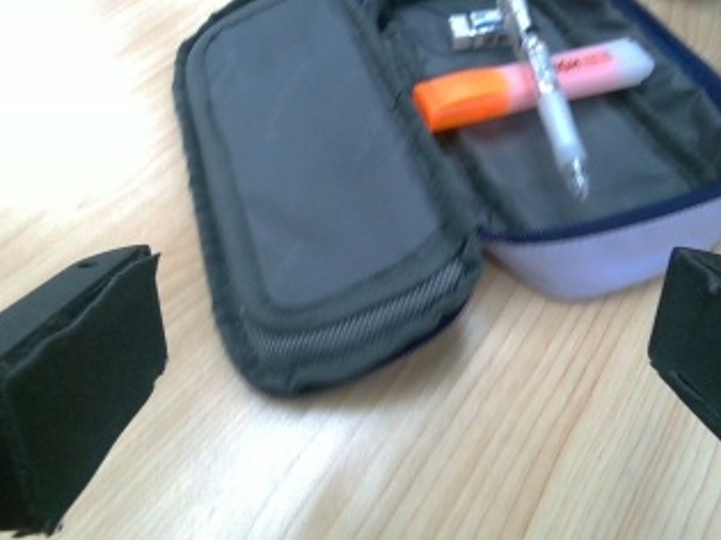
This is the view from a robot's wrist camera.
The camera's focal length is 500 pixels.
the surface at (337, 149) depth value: 21.0 cm.
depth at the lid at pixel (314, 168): 20.9 cm.
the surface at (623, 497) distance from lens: 16.2 cm.
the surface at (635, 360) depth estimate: 18.7 cm.
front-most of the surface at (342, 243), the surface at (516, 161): The surface at (342, 243).
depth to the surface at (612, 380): 18.3 cm.
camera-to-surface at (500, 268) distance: 21.0 cm.
